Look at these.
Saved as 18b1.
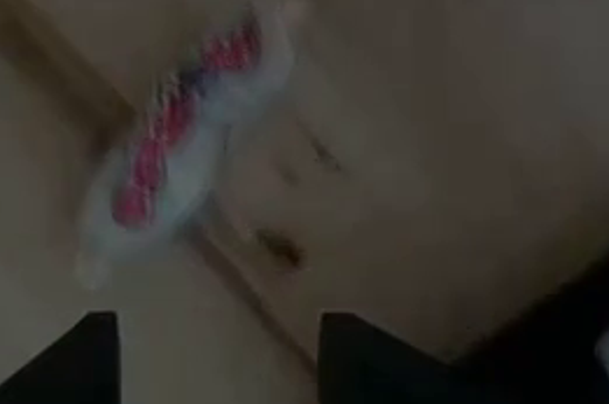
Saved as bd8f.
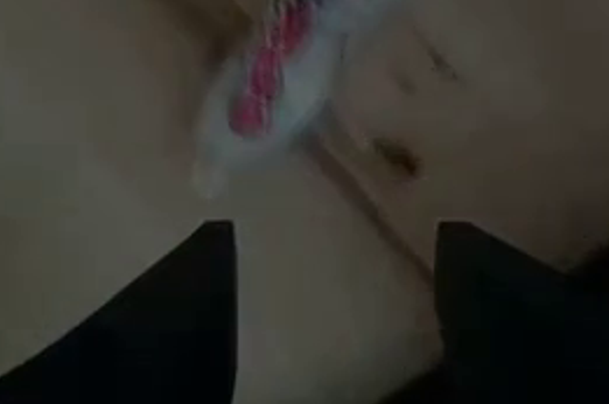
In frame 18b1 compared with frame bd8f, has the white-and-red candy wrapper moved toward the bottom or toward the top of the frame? toward the bottom
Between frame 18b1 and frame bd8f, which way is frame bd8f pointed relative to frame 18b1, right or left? left
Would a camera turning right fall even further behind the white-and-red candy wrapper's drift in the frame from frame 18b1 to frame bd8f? no
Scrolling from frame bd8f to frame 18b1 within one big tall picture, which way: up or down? up
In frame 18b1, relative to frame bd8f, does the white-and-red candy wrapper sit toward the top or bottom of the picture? bottom
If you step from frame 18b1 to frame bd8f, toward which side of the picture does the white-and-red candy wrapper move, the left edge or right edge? right edge
